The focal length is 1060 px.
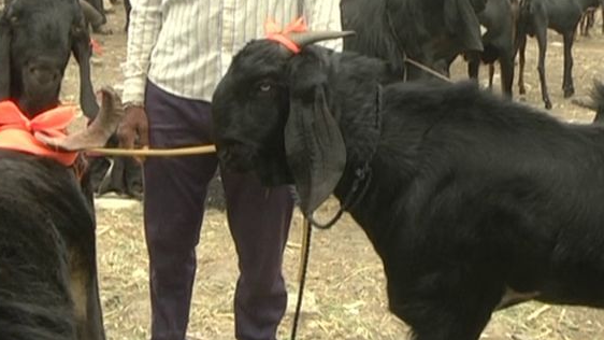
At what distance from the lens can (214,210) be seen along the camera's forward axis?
718 cm

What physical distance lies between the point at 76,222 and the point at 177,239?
143 cm

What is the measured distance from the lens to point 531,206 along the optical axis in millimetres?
3388

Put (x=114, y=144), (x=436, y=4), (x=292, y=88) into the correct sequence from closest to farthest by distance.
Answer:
(x=292, y=88), (x=114, y=144), (x=436, y=4)

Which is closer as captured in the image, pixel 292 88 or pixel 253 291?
pixel 292 88

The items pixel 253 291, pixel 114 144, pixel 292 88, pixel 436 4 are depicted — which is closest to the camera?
pixel 292 88

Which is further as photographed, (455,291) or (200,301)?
(200,301)

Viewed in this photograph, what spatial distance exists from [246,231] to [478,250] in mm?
895

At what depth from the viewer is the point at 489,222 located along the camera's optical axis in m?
3.42

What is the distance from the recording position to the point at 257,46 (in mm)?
3366

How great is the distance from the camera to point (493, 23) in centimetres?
1009

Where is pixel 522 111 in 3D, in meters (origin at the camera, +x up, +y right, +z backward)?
(0.20, 0.74, -3.58)

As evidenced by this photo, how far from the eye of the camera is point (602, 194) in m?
3.37

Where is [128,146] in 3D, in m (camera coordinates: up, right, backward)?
(0.09, -0.64, -3.89)

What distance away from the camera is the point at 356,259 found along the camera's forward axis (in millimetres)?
6327

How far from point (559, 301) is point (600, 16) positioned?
16.0m

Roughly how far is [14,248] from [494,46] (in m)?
8.40

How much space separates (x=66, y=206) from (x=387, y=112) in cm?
134

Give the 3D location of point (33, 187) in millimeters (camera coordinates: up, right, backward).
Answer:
(-40, -615, -2430)

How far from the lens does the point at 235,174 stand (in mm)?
3643

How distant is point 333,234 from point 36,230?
4.56 meters

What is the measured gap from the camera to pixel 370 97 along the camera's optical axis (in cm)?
348

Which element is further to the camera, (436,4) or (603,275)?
(436,4)
